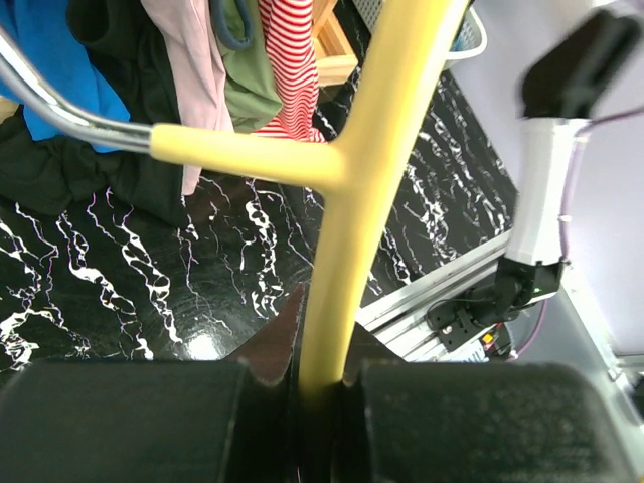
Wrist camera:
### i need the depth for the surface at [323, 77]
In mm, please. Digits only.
660

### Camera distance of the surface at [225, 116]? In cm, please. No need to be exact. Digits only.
47

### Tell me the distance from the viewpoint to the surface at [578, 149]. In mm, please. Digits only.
496

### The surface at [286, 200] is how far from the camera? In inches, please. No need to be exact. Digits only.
23

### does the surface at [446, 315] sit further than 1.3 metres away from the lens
No.

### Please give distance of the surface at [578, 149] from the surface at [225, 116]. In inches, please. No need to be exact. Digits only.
18

